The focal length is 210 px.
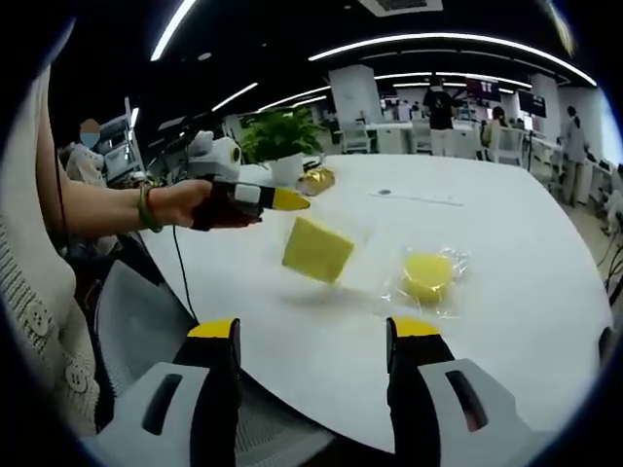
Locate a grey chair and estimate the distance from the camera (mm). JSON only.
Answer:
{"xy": [146, 322], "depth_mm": 237}

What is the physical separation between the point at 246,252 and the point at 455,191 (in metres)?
0.647

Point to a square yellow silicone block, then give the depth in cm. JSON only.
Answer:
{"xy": [318, 249], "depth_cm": 28.0}

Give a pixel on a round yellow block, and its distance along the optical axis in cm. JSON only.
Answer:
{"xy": [427, 274], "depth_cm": 25.8}

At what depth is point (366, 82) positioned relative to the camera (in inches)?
166.66

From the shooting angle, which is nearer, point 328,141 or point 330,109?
point 328,141

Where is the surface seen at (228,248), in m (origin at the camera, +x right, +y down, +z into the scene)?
(-0.229, 0.048, 0.525)

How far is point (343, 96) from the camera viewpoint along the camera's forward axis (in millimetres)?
4533

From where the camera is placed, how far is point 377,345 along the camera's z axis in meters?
0.225

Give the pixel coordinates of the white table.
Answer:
(506,223)

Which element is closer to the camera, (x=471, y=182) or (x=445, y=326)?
(x=445, y=326)

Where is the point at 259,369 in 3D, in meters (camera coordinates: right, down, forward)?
(-0.072, 0.186, 0.224)

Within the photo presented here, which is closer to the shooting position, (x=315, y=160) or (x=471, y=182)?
(x=471, y=182)

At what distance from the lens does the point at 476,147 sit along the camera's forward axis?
2152 millimetres

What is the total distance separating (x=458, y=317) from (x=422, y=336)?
215 mm

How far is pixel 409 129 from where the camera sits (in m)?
2.690

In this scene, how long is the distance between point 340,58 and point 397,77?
162.7 centimetres

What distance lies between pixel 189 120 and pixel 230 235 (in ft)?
19.518

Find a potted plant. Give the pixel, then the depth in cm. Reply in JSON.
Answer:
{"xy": [277, 137], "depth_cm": 70.8}

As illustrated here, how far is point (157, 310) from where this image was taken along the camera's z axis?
0.289 metres

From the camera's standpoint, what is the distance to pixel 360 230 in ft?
1.538

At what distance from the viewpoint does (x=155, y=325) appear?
0.251 meters
